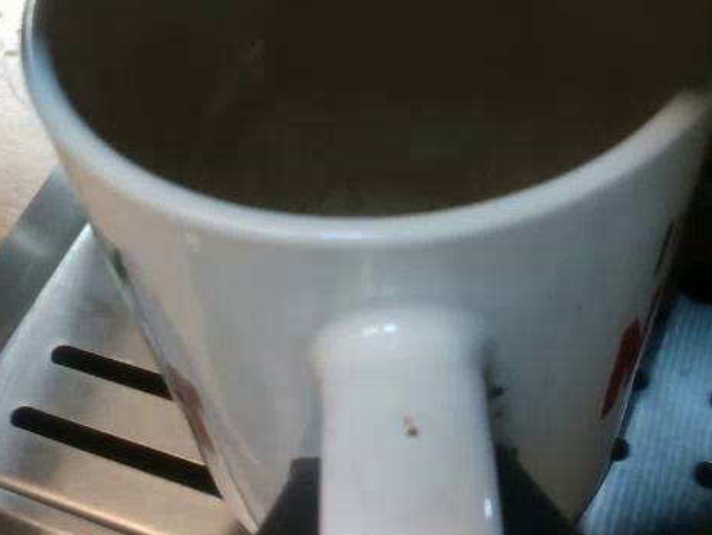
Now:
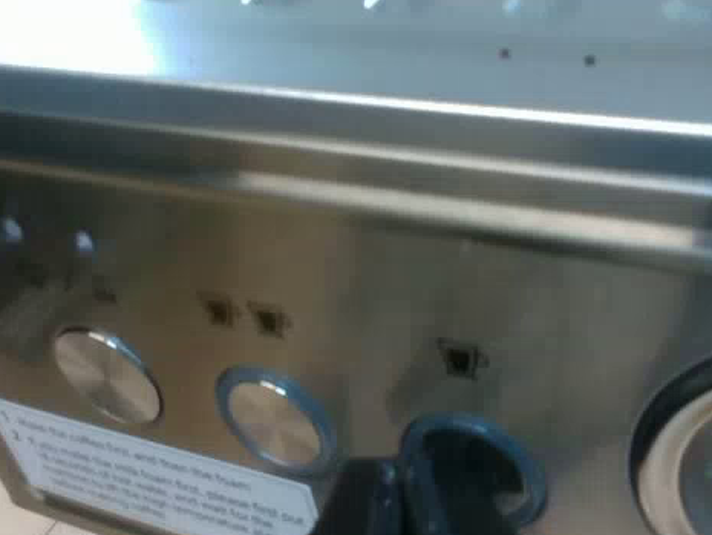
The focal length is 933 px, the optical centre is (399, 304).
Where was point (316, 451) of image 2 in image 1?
out of view
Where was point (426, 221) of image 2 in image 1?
out of view
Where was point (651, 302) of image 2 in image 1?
out of view
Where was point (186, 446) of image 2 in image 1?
out of view
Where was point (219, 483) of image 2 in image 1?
out of view
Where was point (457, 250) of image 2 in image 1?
out of view
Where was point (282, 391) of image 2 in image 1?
out of view
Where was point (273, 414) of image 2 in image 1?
out of view
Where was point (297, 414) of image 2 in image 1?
out of view
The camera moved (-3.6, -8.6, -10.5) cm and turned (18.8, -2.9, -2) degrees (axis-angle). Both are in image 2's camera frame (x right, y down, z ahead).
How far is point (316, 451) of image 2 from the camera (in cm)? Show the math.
Match in image 1: out of view, so can't triangulate
Estimated depth ≈ 13.7 cm
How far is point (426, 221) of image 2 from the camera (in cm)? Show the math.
Match in image 1: out of view, so can't triangulate
Estimated depth ≈ 10.4 cm
